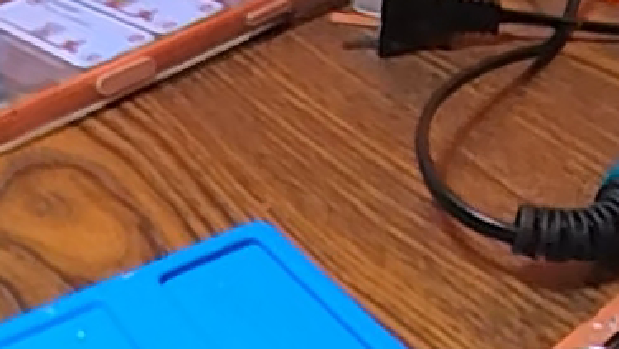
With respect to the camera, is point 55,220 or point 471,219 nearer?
point 471,219

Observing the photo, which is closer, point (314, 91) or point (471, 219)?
point (471, 219)

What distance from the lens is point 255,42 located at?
0.337m

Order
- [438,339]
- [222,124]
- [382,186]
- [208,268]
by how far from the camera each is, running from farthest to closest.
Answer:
[222,124] > [382,186] > [208,268] > [438,339]

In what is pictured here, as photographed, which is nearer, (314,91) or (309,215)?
(309,215)

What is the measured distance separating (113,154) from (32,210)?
31mm

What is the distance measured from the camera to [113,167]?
27.9cm

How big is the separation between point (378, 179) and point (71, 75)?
10.2 centimetres

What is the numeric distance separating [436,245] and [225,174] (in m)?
0.065

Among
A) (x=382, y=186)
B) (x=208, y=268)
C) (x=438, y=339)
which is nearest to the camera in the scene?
(x=438, y=339)

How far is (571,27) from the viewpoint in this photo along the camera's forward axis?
0.314 m

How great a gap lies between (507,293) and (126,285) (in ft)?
0.271

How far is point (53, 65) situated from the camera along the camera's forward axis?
1.019 feet

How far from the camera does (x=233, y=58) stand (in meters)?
0.330

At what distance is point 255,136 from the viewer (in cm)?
28.4

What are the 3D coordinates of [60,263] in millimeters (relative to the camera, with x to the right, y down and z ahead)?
(-58, 21, 243)

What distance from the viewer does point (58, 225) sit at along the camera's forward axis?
10.12 inches

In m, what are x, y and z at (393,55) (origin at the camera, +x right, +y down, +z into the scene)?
(0.027, -0.038, 0.319)

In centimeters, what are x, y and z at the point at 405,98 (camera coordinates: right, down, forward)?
(2.8, -2.2, 29.5)

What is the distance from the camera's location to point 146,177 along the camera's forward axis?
273 millimetres

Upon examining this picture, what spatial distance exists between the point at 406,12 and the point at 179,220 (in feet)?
0.345

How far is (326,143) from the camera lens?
276mm

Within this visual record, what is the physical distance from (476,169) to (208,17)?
0.366ft
